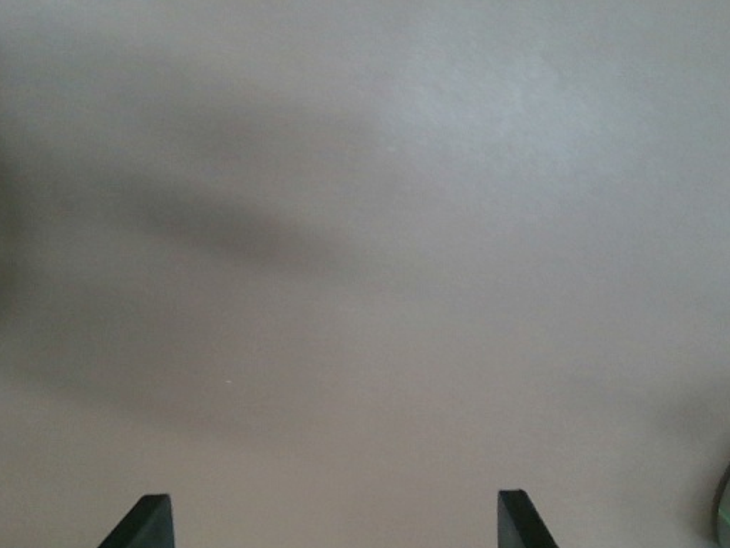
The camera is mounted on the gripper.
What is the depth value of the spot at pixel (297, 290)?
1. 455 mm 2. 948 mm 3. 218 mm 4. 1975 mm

1.

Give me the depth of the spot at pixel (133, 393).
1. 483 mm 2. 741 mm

1.

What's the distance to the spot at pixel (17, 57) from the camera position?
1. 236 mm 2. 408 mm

2.

